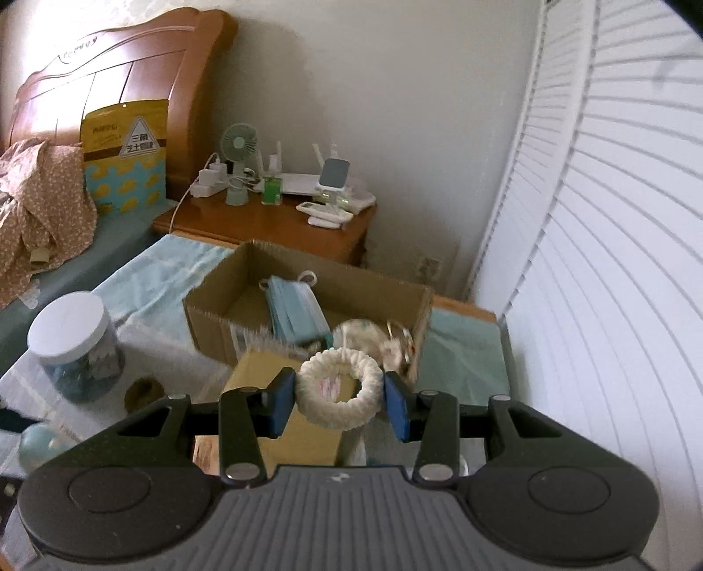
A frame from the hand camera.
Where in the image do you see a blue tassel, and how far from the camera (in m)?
No blue tassel in view, so I can't say.
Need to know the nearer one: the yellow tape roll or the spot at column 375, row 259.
I can't spot any yellow tape roll.
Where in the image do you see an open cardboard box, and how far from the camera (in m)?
column 219, row 289, 0.345 m
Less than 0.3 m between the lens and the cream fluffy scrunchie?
yes
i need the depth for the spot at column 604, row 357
That's 0.197 m.
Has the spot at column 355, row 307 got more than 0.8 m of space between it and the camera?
no
